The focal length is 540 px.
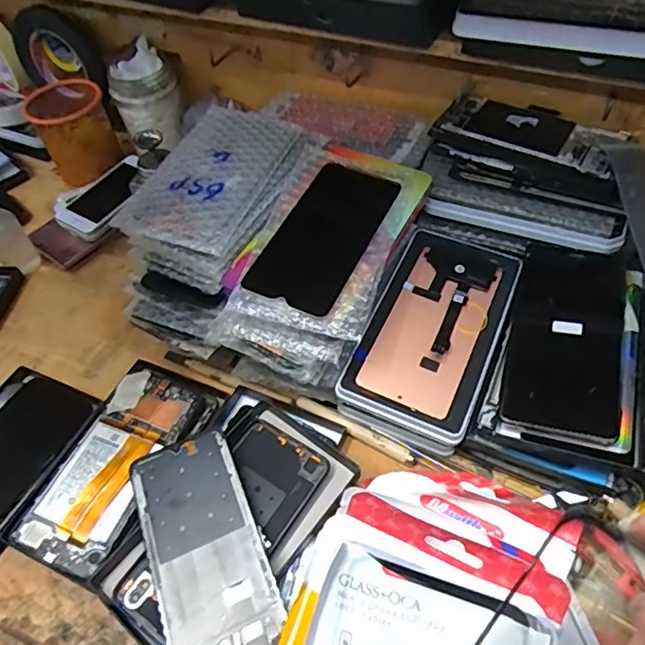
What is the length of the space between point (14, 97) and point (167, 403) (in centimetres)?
50.7

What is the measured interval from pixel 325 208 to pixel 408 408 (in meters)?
0.169

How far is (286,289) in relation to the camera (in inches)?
15.43

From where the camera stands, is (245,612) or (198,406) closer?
(245,612)

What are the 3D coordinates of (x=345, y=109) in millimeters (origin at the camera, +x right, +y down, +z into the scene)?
(23, -211, 538)

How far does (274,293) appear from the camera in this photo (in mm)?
389

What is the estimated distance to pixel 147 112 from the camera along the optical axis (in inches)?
22.80

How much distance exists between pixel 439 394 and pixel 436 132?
22.1 cm

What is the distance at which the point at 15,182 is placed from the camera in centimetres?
65.9

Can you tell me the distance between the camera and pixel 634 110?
0.447m

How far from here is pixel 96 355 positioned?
511 mm

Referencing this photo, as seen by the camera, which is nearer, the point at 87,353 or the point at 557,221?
the point at 557,221

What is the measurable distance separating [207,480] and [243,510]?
0.036 meters

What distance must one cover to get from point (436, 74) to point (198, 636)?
0.479 meters

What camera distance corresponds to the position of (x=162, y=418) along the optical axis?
17.74 inches

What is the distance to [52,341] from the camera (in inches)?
20.55

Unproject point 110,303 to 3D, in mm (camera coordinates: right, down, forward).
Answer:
(-216, -20, 553)

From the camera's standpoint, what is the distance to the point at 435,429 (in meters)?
0.395

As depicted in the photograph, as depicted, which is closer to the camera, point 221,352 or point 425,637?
point 425,637

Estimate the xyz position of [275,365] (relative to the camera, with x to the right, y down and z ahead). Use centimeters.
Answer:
(-3.5, 3.2, 40.9)

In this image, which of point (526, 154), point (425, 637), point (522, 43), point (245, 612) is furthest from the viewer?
point (526, 154)

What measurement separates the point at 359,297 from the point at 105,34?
44.0 centimetres

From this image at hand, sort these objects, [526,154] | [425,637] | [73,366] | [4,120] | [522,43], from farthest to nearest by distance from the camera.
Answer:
1. [4,120]
2. [73,366]
3. [526,154]
4. [522,43]
5. [425,637]
